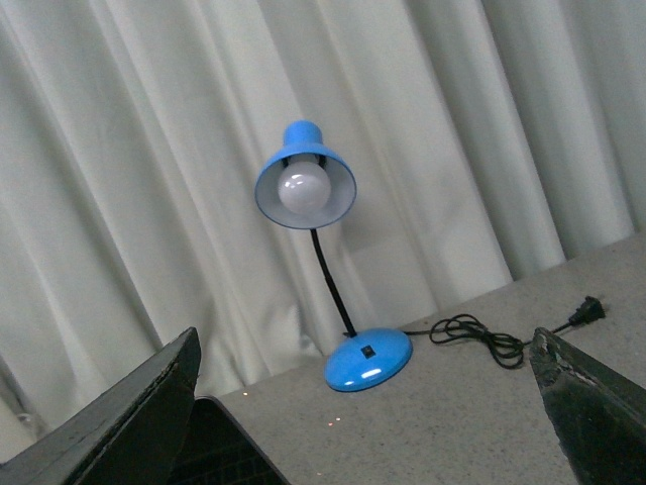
Operator: What distance is the surface at x=61, y=382 from the camera at, in centimeters?
Robot: 77.8 cm
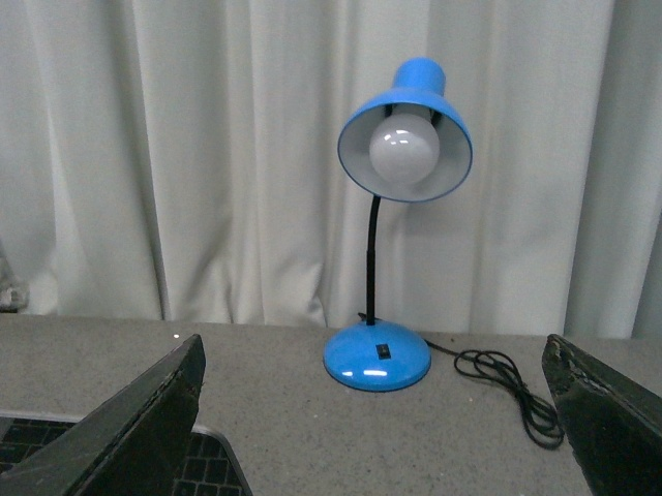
Operator: What distance is the surface at x=51, y=402 from the camera at, in centimeters?
Robot: 49.3 cm
